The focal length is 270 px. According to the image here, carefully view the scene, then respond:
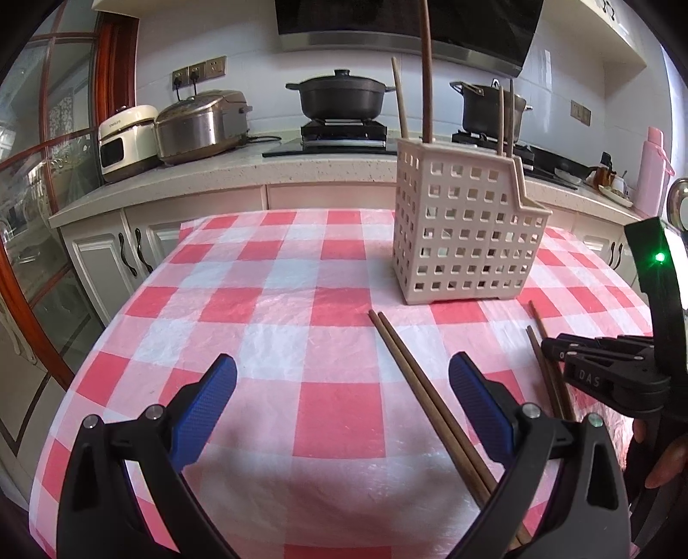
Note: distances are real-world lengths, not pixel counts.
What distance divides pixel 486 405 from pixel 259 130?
1086 mm

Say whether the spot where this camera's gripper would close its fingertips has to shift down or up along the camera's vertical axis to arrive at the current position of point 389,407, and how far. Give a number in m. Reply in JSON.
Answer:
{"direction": "down", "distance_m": 0.049}

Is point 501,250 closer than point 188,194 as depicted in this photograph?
Yes

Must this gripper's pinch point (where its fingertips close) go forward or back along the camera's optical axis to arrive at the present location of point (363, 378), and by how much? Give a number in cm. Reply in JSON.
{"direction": "forward", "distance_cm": 5.2}

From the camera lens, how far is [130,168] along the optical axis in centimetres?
58.7

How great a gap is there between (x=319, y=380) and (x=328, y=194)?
0.359m

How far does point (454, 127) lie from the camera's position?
861 mm

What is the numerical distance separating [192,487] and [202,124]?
0.755 meters

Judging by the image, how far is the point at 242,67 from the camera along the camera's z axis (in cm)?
71.1

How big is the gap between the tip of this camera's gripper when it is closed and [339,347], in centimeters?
8.0

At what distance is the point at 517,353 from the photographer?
192 mm

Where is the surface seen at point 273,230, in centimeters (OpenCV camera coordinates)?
(-10.9, -8.3, 40.2)

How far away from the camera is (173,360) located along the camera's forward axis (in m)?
0.188

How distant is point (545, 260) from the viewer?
0.333m

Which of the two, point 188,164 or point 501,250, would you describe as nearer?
point 501,250

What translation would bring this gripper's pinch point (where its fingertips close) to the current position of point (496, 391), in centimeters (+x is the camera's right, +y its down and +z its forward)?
(5.4, 0.4, -5.4)

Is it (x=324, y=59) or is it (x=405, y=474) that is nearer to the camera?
(x=405, y=474)

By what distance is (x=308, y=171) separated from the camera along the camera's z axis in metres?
0.420

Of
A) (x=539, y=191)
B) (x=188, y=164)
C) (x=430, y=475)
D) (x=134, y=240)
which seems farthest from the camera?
(x=188, y=164)

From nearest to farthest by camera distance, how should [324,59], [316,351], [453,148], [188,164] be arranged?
[453,148] → [316,351] → [188,164] → [324,59]

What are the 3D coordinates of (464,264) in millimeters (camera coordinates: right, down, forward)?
(110, -17, 224)

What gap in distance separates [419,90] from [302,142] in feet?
1.914

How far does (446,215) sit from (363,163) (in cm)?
26.2

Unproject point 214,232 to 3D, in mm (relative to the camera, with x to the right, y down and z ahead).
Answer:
(-216, -84, 405)

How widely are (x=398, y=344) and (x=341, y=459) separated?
4.05 inches

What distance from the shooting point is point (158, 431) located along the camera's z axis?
0.055 metres

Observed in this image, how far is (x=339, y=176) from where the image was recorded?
0.425 meters
